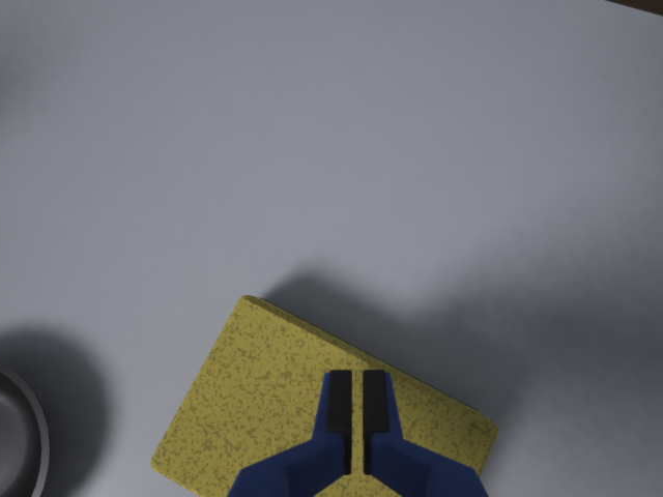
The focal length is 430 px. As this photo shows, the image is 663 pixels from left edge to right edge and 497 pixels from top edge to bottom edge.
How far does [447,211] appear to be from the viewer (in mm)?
194

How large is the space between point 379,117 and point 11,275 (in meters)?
0.184

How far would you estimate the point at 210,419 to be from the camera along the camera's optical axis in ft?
0.525

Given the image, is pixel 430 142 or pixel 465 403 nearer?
pixel 465 403

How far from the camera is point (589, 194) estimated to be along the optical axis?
0.191m

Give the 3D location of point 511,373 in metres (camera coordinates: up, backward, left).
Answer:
(-0.054, -0.180, -0.078)

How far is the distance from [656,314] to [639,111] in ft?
0.318

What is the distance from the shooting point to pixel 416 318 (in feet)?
0.613

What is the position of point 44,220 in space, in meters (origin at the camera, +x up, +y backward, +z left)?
(0.013, -0.206, 0.132)

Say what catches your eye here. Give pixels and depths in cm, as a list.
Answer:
- sponge (280, 400): 15.9 cm

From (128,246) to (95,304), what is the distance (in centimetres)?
2.9

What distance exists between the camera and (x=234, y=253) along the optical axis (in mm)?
197

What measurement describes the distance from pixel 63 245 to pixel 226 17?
0.445ft

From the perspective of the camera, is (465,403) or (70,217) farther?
(70,217)

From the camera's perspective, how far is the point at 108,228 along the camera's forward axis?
20.3 centimetres

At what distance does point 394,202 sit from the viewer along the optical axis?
19.6 centimetres

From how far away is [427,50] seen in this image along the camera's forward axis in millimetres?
208
